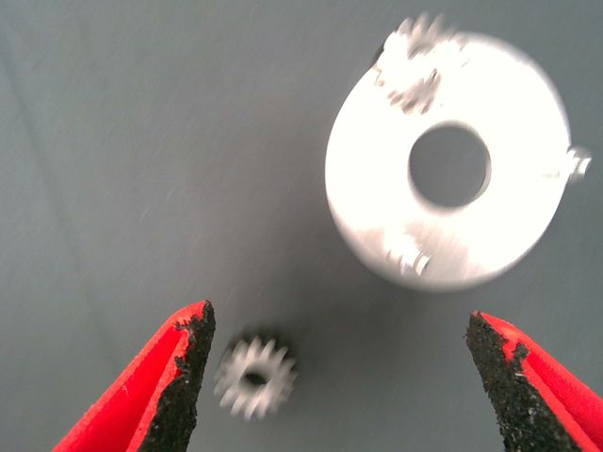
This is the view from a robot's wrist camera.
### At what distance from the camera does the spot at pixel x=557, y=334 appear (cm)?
22.2

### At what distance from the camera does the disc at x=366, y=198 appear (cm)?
20.2

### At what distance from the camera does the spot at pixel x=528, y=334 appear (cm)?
22.2

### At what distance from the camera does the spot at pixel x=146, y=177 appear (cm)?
19.7

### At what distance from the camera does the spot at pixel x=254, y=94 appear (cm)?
19.3

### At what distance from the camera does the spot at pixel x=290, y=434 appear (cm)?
22.6

